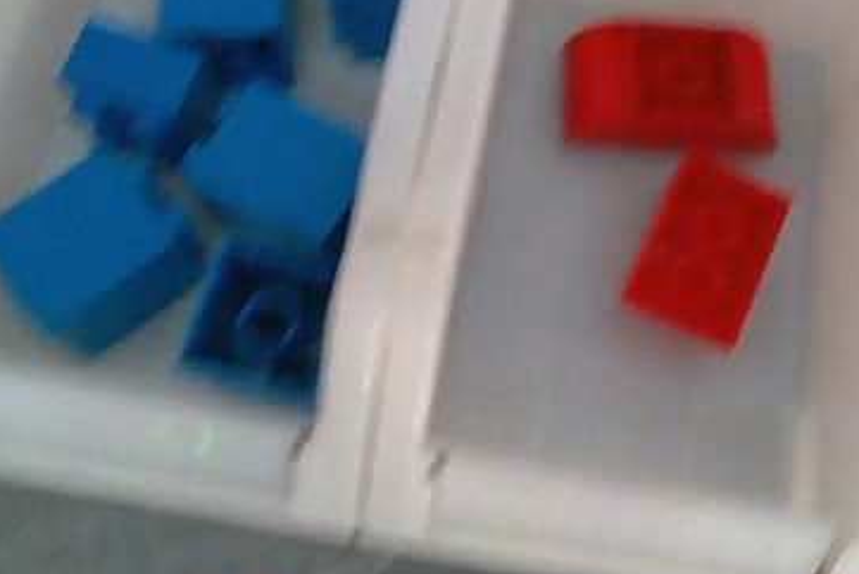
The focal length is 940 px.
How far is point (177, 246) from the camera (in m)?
0.226
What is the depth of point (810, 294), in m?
0.267
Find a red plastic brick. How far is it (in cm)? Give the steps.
Position in the image: (719, 225)
Endpoints: (654, 224), (765, 272)
Span in pixels = √((765 - 654)² + (272 - 224)²) = 121 px
Physical span ≈ 3.2 cm
Distance = focal length × physical span / span in pixels = 940 × 3.2 / 121 = 24.9 cm
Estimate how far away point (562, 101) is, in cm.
27.6
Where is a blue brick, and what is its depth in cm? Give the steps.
Position in the image: (89, 253)
Endpoints: (20, 305), (166, 202)
Span in pixels = √((166 - 20)² + (305 - 202)²) = 179 px
Physical span ≈ 4.1 cm
Distance = focal length × physical span / span in pixels = 940 × 4.1 / 179 = 21.5 cm
